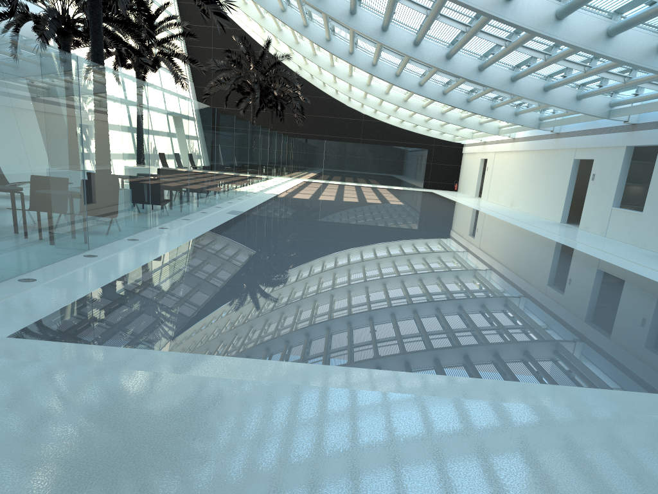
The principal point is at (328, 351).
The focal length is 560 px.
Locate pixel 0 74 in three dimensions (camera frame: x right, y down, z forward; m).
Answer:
(-3.52, -2.96, 6.00)

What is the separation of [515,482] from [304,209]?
1611 centimetres

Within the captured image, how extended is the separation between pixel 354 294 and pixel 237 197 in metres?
13.8

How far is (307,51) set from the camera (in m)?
26.4

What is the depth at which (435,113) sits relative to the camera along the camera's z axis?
2706 centimetres

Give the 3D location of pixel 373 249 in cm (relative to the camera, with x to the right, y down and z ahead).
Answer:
(90, -205, 1126)

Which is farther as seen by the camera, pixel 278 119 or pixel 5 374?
pixel 278 119

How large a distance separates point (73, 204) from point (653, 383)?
24.5 ft

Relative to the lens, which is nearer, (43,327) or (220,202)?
(43,327)

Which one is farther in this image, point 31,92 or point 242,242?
point 242,242

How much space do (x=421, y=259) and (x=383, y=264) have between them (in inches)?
46.4

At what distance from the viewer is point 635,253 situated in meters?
13.7

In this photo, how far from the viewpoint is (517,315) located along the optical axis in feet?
23.0

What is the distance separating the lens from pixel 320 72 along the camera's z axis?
3167cm

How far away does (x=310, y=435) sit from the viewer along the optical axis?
347cm

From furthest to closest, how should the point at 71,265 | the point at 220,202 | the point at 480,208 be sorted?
the point at 480,208 > the point at 220,202 > the point at 71,265

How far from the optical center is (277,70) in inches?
1145

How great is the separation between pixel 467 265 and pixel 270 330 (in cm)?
576

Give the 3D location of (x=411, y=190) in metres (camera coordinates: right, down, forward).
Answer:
(5.57, -10.87, 37.79)

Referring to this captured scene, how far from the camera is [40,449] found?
3071mm

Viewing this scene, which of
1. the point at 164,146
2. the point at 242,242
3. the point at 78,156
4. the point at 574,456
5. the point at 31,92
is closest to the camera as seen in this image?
the point at 574,456

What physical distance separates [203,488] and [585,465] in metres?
2.26

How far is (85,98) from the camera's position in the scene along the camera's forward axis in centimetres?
796
